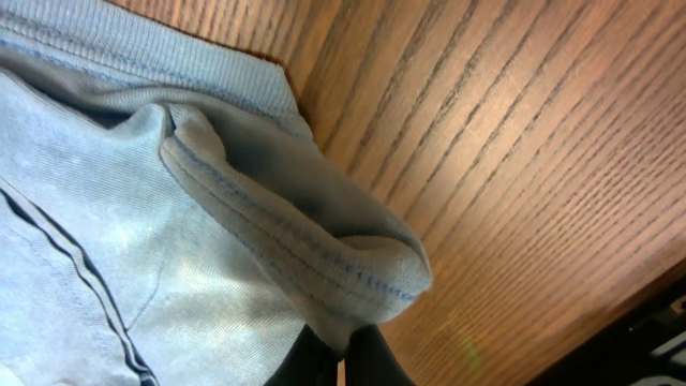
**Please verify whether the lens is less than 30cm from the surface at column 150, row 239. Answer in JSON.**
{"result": true}

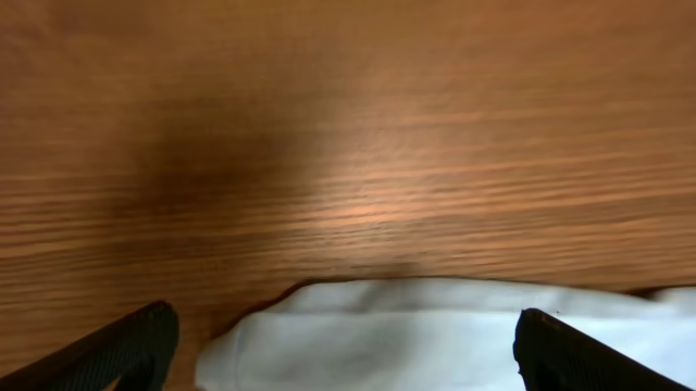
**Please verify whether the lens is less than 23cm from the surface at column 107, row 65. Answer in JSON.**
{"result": true}

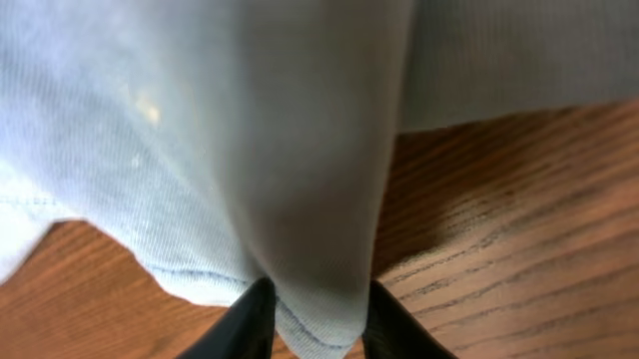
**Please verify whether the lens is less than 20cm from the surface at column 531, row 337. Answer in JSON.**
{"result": true}

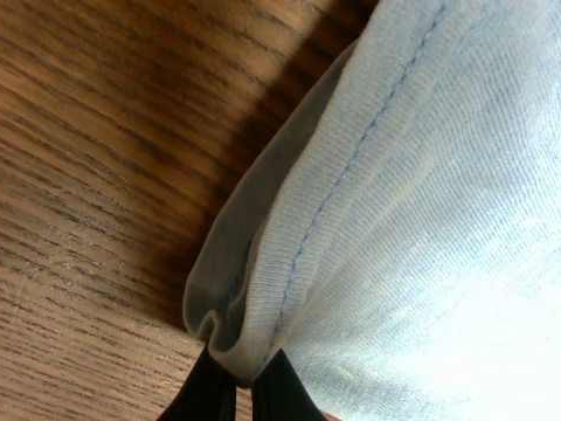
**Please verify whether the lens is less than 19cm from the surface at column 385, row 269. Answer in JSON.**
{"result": true}

